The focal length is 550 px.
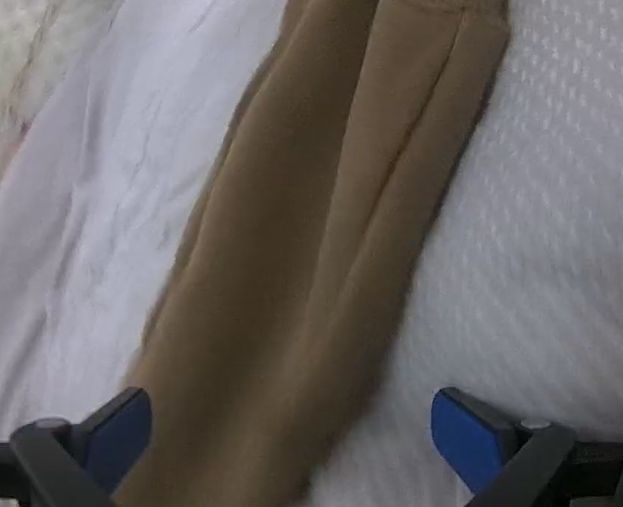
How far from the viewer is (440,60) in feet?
0.57

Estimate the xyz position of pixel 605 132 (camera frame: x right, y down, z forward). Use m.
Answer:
(0.077, -0.032, 0.126)

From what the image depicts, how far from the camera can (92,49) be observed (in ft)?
2.59

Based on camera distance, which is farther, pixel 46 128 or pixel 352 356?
pixel 46 128

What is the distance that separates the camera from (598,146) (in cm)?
12.7

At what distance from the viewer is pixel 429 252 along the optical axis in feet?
0.56

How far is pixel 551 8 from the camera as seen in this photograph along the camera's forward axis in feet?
0.50

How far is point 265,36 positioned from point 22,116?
0.85 metres

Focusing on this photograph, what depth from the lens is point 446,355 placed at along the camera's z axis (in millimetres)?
155

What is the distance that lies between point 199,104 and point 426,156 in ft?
0.83

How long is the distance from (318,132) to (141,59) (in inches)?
17.17

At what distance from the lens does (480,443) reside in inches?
3.91

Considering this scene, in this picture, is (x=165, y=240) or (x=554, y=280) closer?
(x=554, y=280)

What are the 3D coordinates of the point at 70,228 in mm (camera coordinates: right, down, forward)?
(-315, -35, 672)

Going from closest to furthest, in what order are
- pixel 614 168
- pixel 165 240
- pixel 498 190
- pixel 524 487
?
1. pixel 524 487
2. pixel 614 168
3. pixel 498 190
4. pixel 165 240

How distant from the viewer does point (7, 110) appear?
94.3 centimetres

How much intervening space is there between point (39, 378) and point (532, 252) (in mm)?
654

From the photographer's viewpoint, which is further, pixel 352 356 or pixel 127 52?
pixel 127 52

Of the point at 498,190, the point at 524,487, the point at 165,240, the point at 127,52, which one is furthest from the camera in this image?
the point at 127,52

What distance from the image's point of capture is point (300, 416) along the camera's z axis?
0.16m

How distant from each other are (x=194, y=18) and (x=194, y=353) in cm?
36.0

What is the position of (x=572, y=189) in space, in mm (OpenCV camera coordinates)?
(68, -17, 131)

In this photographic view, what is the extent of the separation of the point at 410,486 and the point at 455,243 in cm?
7.4
